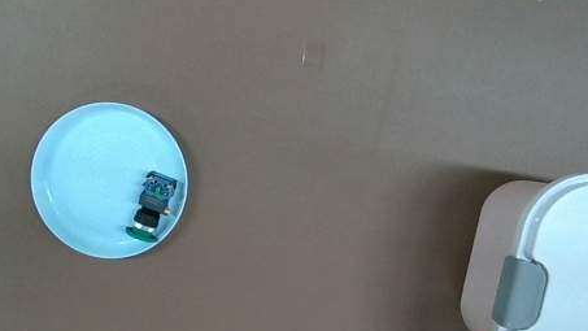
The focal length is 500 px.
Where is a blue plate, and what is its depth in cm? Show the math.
Pixel: (77, 174)
Endpoints: (30, 181), (188, 181)
Size in the image = 188 − 30 = 158 px
Actual size ≈ 18.8 cm
Distance from the camera = focal length × actual size ÷ size in the image = 500 × 18.8 ÷ 158 = 59.5 cm
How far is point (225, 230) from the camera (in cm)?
61.0
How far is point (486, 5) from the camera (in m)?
0.57
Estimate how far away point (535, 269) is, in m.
0.44
